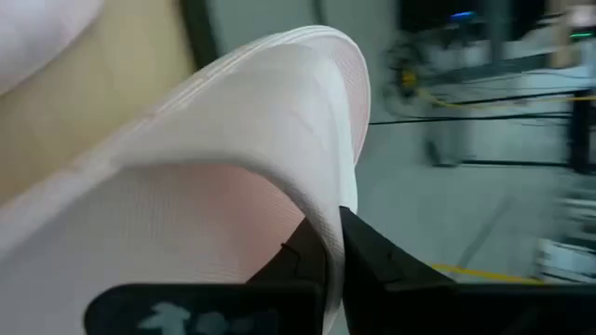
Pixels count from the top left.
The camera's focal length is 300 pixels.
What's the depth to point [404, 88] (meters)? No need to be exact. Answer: Roughly 2.08 meters
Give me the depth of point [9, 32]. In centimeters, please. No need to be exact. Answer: Roughly 13 centimeters
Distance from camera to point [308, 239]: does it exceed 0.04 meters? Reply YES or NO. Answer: YES
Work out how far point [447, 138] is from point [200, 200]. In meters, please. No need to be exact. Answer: Roughly 2.63 meters
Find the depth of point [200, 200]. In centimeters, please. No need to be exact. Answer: Roughly 14 centimeters
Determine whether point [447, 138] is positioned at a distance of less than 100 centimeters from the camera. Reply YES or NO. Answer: NO
